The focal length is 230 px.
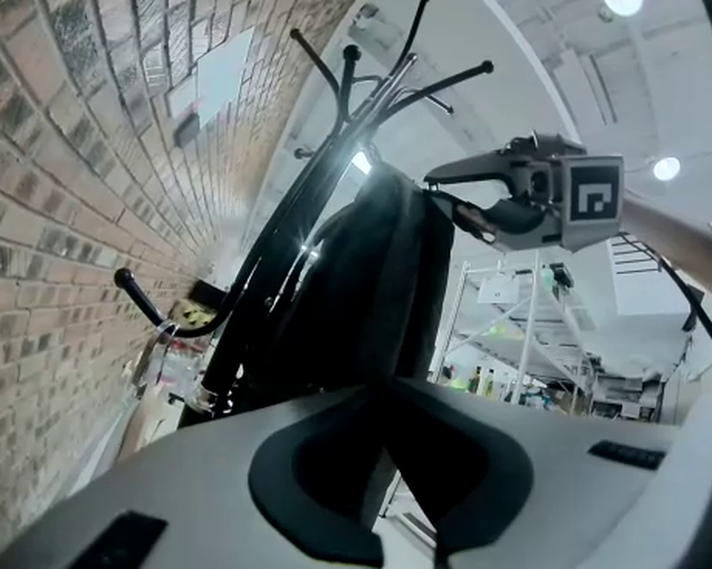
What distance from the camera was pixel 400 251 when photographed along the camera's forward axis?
18.4 centimetres

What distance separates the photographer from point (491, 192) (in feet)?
6.284

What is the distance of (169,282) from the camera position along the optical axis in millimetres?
1282

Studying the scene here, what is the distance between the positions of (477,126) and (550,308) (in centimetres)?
156.7

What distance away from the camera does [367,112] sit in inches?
11.93

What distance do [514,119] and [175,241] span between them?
2042 millimetres

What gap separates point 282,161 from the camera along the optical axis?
2.875m

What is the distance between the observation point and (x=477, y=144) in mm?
1600

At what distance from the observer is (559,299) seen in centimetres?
157.4

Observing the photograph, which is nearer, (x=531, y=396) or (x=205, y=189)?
(x=205, y=189)

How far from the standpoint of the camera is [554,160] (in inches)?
5.15

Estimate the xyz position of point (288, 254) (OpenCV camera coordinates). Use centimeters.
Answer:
(-7.4, -3.3, 25.2)

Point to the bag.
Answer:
[361, 293]

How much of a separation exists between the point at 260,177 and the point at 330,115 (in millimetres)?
982

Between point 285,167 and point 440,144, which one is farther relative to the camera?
point 285,167

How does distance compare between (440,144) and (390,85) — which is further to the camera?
(440,144)

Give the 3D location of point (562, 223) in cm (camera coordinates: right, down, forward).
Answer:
(16.4, -4.8, 14.2)

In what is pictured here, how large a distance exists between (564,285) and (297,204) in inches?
92.82
